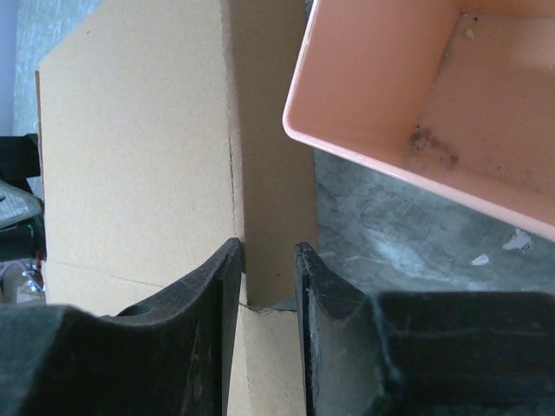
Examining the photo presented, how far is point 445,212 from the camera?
0.491ft

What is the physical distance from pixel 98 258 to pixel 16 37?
0.63m

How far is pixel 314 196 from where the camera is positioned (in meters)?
0.19

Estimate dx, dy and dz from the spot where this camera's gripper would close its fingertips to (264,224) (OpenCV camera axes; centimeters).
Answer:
(-0.6, -0.8, 0.9)

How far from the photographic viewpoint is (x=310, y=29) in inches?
3.35

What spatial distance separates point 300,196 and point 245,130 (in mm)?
49

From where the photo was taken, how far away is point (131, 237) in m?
0.21

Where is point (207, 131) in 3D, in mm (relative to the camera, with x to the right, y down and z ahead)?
(-35, -34, 156)

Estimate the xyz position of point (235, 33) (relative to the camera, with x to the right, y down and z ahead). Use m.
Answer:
(-0.022, -0.076, 0.150)

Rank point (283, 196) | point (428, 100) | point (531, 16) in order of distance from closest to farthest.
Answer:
1. point (531, 16)
2. point (428, 100)
3. point (283, 196)

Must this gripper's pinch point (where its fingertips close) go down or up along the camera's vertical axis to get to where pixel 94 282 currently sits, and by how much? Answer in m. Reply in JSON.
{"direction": "down", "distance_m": 0.041}

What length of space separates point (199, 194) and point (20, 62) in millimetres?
674

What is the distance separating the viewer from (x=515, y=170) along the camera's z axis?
5.11 inches

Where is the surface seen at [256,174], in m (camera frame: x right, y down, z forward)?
(-0.013, -0.014, 0.155)

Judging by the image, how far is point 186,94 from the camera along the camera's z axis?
0.16 m

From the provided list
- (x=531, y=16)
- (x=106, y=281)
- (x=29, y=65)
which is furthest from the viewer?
(x=29, y=65)

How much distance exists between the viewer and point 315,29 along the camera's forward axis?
85 mm

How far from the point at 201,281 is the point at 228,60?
99 mm

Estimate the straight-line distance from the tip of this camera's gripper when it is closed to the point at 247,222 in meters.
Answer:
0.02

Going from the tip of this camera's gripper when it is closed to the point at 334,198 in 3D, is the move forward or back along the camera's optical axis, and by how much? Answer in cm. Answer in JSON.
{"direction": "forward", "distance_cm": 3.8}

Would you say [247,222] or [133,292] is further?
[133,292]

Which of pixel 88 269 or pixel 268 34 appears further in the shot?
pixel 88 269

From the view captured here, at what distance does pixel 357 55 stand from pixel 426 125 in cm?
6.5

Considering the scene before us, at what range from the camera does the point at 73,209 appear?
0.27 metres

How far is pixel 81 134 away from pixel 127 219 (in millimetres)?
90

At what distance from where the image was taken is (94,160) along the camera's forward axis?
239mm

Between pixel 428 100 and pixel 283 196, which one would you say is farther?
pixel 283 196
